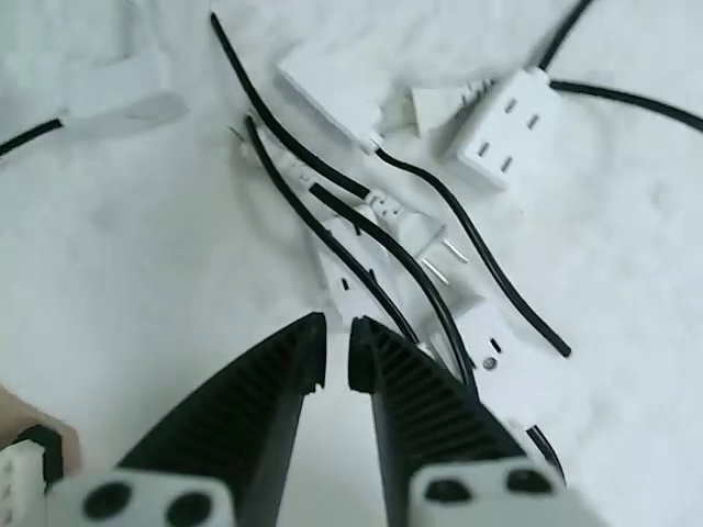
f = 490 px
[request] Give the depth of the plug seen at (x=419, y=230) relative to the camera.
Options: 211 mm | 565 mm | 129 mm | 345 mm
[reply] 211 mm
[request] the depth at the long white block seen at (x=330, y=93)?
Options: 92 mm | 203 mm | 62 mm | 136 mm
[reply] 203 mm
[request] At what distance from the camera does the socket seen at (x=502, y=132) appear?
Options: 355 mm | 202 mm | 624 mm
[reply] 202 mm
[request] How far is pixel (x=189, y=127) away from the socket seen at (x=502, y=132)?
Options: 83 mm | 144 mm
[reply] 144 mm
[request] Less than 430 mm from the camera: is that where pixel (x=637, y=287) is?
Options: Yes | No
[reply] Yes
[request] Please give distance of the long white block seen at (x=330, y=93) from the plug seen at (x=419, y=230).
Options: 67 mm | 37 mm | 11 mm | 21 mm
[reply] 67 mm
[request] What is the depth value of pixel (x=467, y=434)?
Options: 245 mm | 90 mm | 148 mm
[reply] 90 mm
